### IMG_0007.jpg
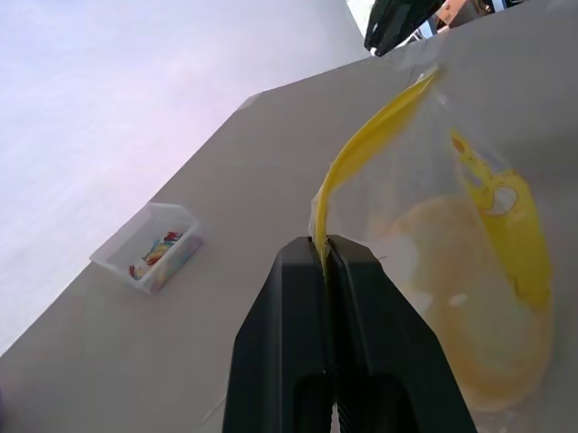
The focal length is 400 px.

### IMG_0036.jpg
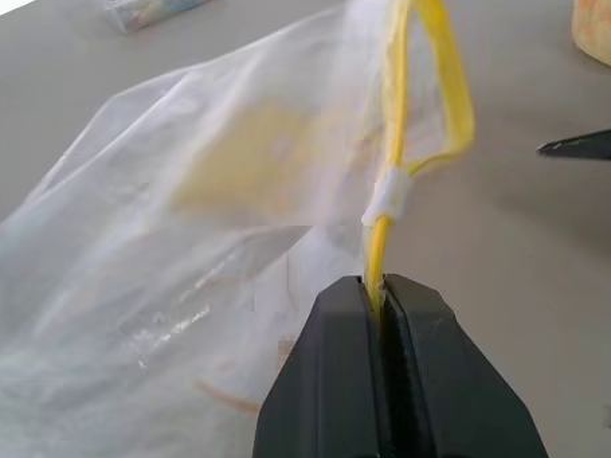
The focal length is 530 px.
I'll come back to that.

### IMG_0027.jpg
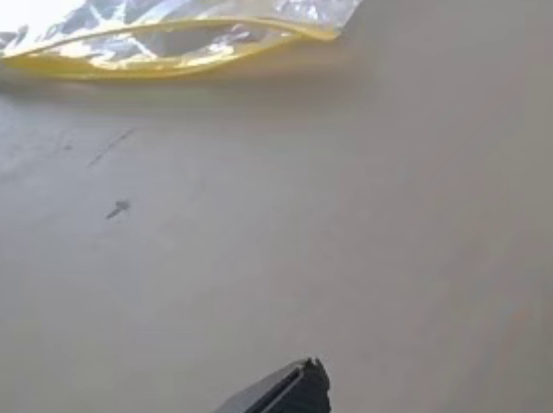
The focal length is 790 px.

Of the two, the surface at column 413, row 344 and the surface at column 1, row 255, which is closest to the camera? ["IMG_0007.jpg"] Closer: the surface at column 413, row 344
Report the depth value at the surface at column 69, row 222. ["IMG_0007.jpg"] 770 millimetres from the camera.
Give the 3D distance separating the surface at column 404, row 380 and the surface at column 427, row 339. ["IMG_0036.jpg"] ~7 millimetres
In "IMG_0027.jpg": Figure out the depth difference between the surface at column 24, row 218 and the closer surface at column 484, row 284 It's 68 millimetres farther away.
